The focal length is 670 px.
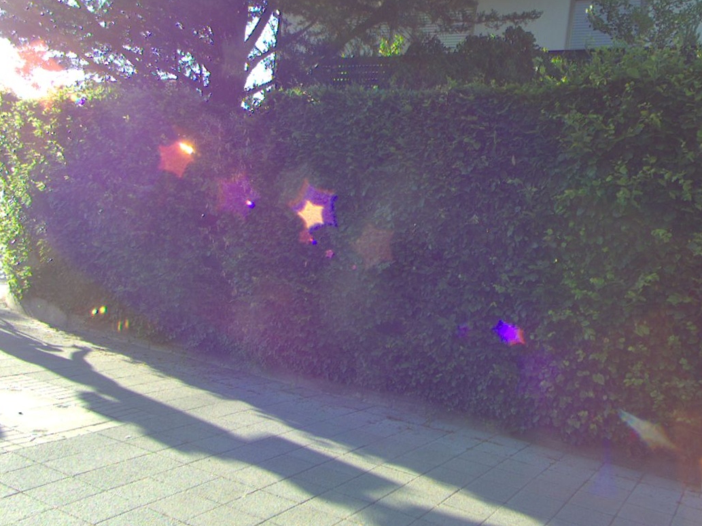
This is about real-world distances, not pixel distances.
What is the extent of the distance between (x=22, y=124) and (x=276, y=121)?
168 inches

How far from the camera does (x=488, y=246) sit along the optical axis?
18.4ft

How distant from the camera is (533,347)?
214 inches

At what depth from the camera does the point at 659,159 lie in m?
4.85

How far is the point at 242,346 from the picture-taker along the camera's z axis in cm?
710

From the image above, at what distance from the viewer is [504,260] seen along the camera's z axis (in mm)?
5532

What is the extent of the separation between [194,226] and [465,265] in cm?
315

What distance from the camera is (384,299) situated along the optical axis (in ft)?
20.3

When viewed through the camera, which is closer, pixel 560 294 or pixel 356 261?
pixel 560 294

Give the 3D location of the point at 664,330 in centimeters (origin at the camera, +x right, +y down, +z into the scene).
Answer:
(235, 49, 489)

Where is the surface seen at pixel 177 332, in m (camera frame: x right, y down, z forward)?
(-1.92, 0.75, 7.55)

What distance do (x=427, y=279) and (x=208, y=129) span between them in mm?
2916

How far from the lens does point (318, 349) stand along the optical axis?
6555mm

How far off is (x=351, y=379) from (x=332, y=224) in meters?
1.44

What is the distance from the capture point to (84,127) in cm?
804

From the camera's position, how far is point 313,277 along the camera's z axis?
640 centimetres

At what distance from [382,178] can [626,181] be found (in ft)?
7.11

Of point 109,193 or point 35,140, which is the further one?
point 35,140

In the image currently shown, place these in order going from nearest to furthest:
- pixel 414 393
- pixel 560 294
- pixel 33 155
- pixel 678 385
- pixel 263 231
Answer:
1. pixel 678 385
2. pixel 560 294
3. pixel 414 393
4. pixel 263 231
5. pixel 33 155

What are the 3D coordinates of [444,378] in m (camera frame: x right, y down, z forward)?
(0.84, 0.99, 5.89)

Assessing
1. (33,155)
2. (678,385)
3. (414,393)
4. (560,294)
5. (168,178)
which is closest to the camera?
(678,385)

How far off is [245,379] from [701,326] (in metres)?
4.21

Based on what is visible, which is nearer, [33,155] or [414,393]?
[414,393]
